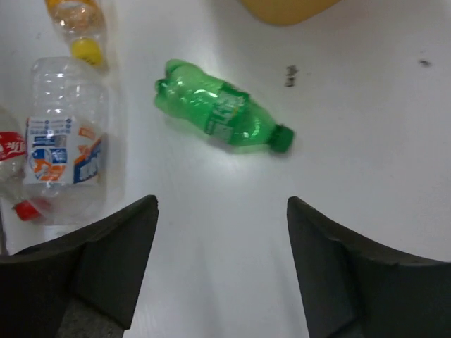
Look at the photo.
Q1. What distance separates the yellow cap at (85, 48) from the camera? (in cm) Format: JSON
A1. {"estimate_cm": 32.1}

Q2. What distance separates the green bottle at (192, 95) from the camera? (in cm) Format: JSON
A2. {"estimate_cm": 28.5}

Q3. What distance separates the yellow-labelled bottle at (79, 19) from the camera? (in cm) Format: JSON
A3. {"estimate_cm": 32.8}

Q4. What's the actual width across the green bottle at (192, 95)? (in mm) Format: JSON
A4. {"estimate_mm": 56}

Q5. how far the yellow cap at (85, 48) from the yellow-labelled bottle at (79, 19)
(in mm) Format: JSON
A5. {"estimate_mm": 41}

